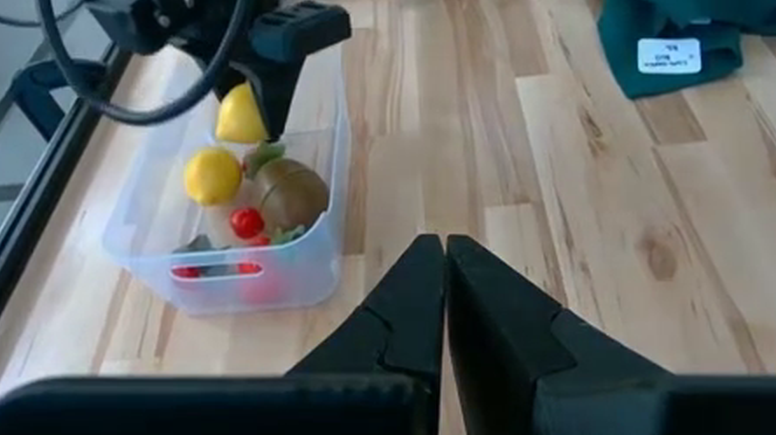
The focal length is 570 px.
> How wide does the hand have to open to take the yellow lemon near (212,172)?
A grasp on the yellow lemon near (212,172) requires a jaw opening of about 1.7 in.
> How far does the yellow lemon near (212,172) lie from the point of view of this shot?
The yellow lemon near (212,172) is at a depth of 16.6 in.
